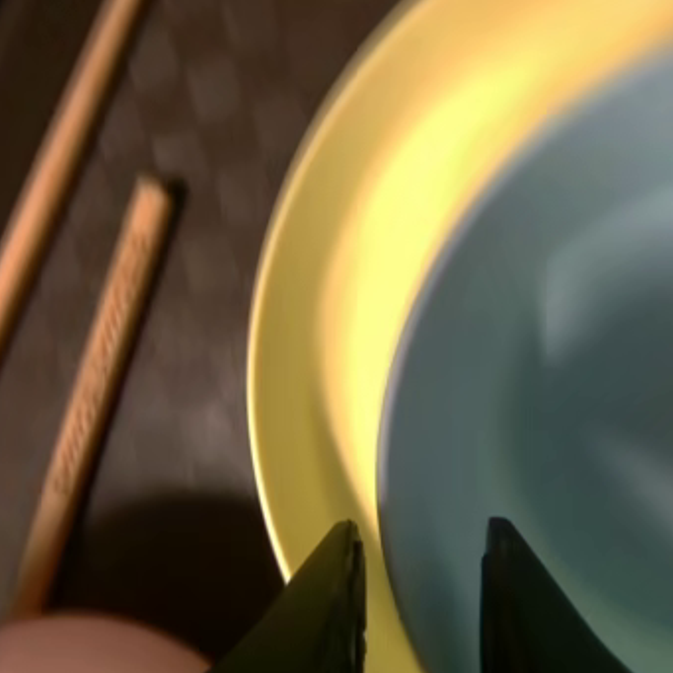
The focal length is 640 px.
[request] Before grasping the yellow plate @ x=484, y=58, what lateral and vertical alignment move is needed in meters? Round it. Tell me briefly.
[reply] About 0.01 m right and 0.07 m up.
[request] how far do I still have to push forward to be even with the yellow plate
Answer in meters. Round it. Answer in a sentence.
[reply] I'd say 0.06 m.
